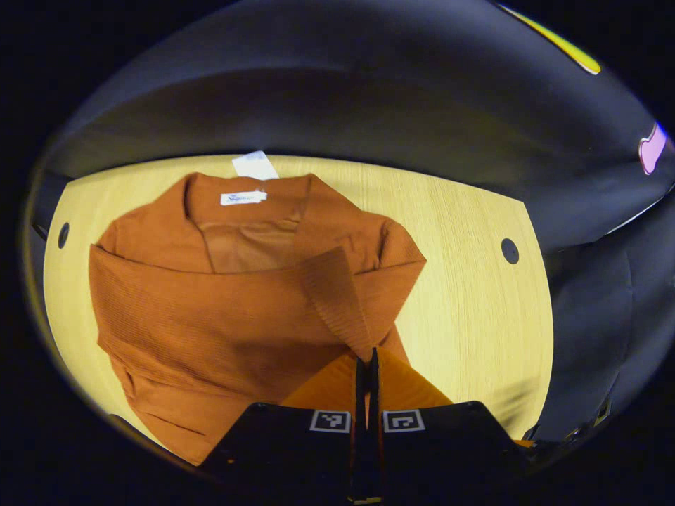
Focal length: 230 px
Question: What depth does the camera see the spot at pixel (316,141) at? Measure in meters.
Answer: 0.252 m

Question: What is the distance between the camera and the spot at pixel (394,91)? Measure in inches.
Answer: 6.1 in

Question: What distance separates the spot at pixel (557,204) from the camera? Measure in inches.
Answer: 11.8 in

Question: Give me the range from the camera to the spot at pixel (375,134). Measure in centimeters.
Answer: 23.5 cm

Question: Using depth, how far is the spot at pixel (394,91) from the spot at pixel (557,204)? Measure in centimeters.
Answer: 44.7 cm

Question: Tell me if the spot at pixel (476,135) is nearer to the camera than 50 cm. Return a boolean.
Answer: true

